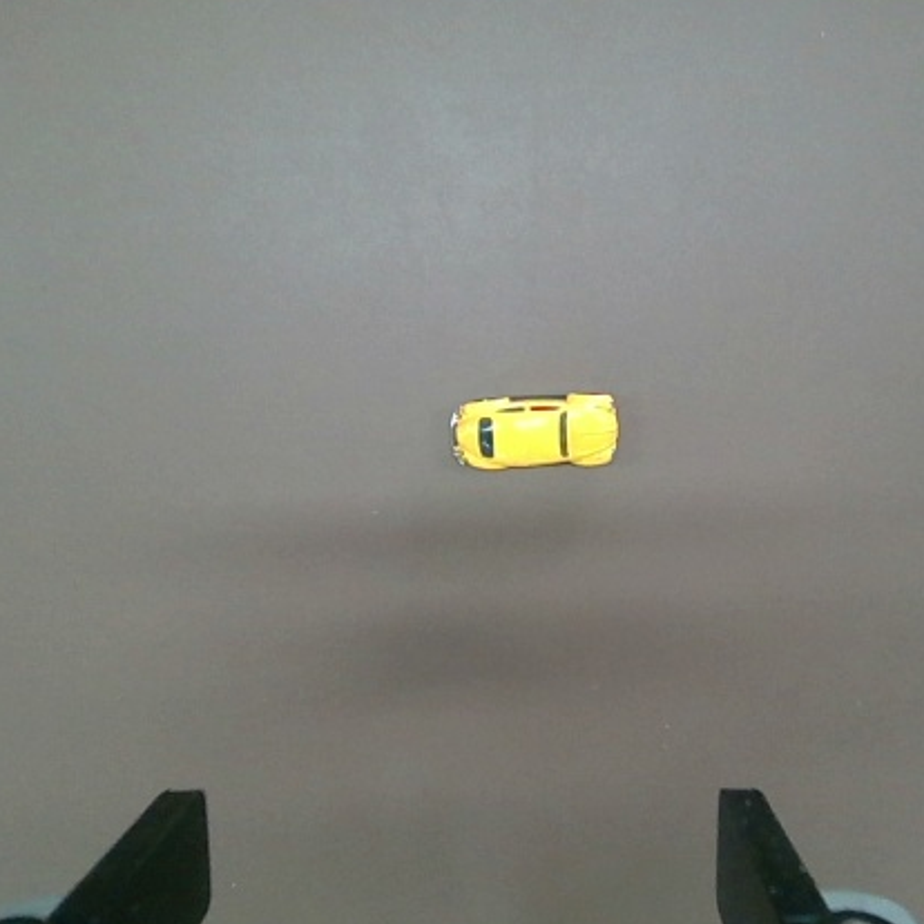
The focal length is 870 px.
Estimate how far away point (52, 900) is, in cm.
63.7
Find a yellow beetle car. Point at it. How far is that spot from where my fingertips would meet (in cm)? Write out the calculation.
Where the fingertips would meet: pixel (465, 803), depth ≈ 16.4 cm
Yellow beetle car: pixel (509, 431), depth ≈ 55.5 cm
Ahead = object depth - fingertip depth = 55.5 - 16.4 = 39.1 cm
Right of the fingertips ≈ 0.4 cm
Down from the fingertips ≈ -9.1 cm
Straight-line distance = sqrt(ahead^2 + right^2 + down^2) = sqrt(39.1^2 + 0.4^2 + (-9.1)^2) = 40.1 cm
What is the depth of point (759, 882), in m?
0.123
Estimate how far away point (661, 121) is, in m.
0.551
